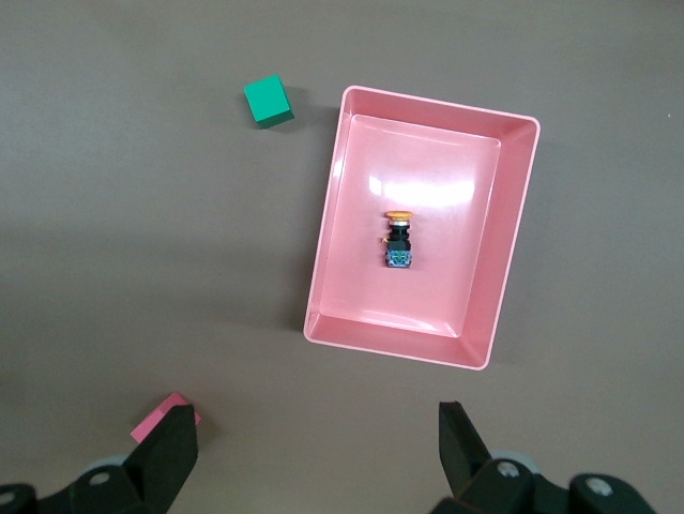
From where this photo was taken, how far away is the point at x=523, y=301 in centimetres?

61.1

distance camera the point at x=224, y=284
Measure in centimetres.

62.3

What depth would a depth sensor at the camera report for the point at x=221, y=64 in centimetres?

58.5

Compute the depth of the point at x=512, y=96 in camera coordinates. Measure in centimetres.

57.7

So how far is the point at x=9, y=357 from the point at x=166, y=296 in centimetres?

27.4

